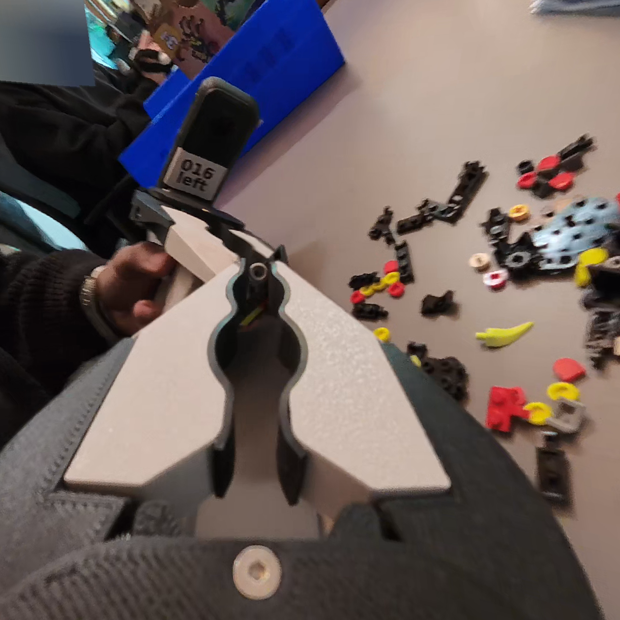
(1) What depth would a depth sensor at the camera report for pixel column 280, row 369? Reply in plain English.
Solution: Around 250 mm.
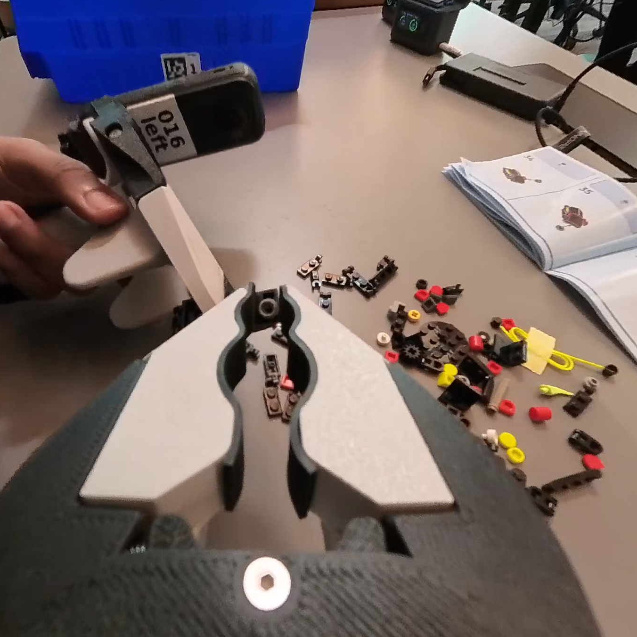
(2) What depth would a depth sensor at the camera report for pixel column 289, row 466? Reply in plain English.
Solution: Around 78 mm.
